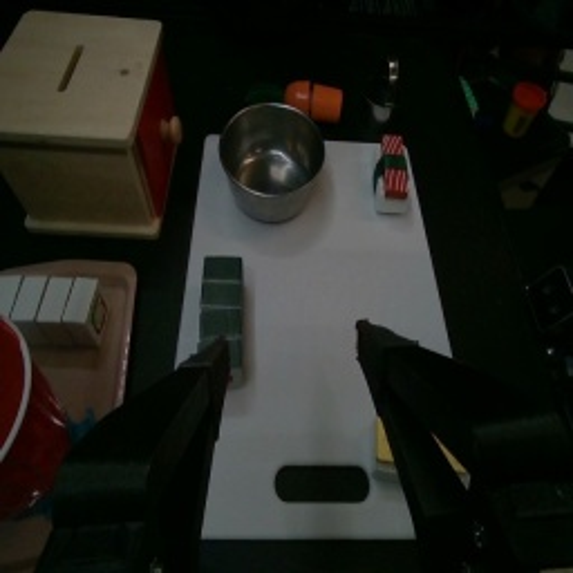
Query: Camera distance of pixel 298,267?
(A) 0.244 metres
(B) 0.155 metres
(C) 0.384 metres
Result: (C)
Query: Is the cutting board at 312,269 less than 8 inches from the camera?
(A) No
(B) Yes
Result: (A)
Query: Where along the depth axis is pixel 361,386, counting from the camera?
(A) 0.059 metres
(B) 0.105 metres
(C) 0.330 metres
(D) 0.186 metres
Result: (C)
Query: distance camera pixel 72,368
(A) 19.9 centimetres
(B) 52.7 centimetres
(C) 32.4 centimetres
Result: (C)
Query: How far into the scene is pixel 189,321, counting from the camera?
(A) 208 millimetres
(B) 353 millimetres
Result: (B)
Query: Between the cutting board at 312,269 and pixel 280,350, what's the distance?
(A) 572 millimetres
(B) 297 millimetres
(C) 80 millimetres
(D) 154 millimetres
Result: (C)
